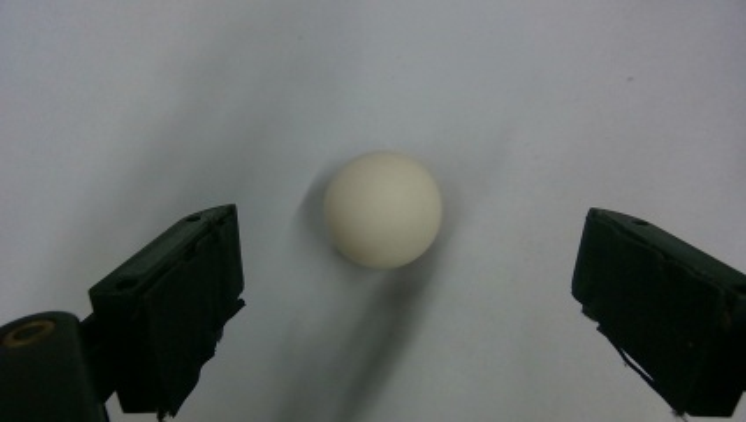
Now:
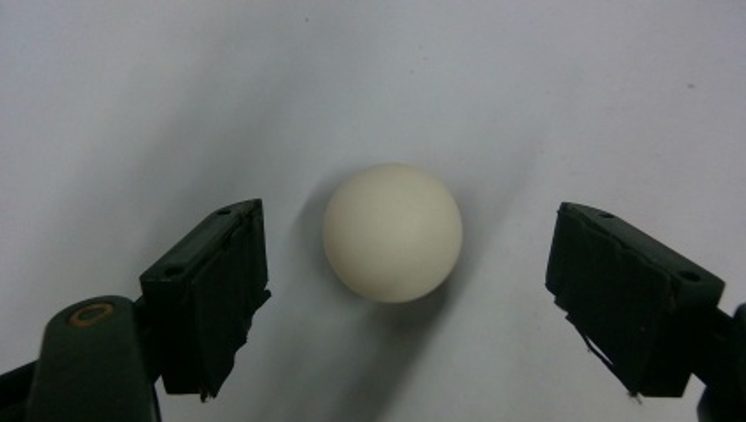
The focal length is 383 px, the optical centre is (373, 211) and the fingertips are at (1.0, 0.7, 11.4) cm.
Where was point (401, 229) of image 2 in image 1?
[389, 215]
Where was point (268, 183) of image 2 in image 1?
[271, 176]
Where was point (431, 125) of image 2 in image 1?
[414, 120]
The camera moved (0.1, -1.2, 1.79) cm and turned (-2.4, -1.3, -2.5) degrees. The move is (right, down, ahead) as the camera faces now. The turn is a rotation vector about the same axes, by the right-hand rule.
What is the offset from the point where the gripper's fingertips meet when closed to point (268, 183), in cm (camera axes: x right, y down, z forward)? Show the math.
In image 1: (271, 176)
Lens distortion: small
With the camera's turn undone = (271, 176) rotated by (2.4, 1.3, 2.5) degrees = (282, 156)
Parallax in y = 156 - 183 = -27 px
Pixels from centre = 156 - 211 = -55 px
Depth = (focal length * move down - pixels from centre * move ahead) / parallax = (383 * (-1.2) - (-55) * 1.79) / (-27) = (-459.6 - (-98.45)) / (-27) = -361.15 / (-27) = 13.4 cm
Right of the camera = (x - centre x) * depth / focal length = (268 - 373) * 13.4 / 383 = -3.7 cm
Down from the camera = (y - centre y) * depth / focal length = (183 - 211) * 13.4 / 383 = -1.0 cm
Offset = (right, down, depth) - fingertips = (-3.7, -1.0, 13.4) - (1.0, 0.7, 11.4) = (-4.7, -1.7, 2.0) cm
Between the fingers? no
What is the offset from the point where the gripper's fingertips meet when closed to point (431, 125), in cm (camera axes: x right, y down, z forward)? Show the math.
In image 1: (414, 120)
Lens distortion: small
With the camera's turn undone = (414, 120) rotated by (2.4, 1.3, 2.5) degrees = (428, 105)
Parallax in y = 105 - 125 = -20 px
Pixels from centre = 105 - 211 = -106 px
Depth = (focal length * move down - pixels from centre * move ahead) / parallax = (383 * (-1.2) - (-106) * 1.79) / (-20) = (-459.6 - (-189.74)) / (-20) = -269.86 / (-20) = 13.5 cm
Right of the camera = (x - centre x) * depth / focal length = (431 - 373) * 13.5 / 383 = 2.0 cm
Down from the camera = (y - centre y) * depth / focal length = (125 - 211) * 13.5 / 383 = -3.0 cm
Offset = (right, down, depth) - fingertips = (2.0, -3.0, 13.5) - (1.0, 0.7, 11.4) = (1.0, -3.7, 2.1) cm
Between the fingers? no
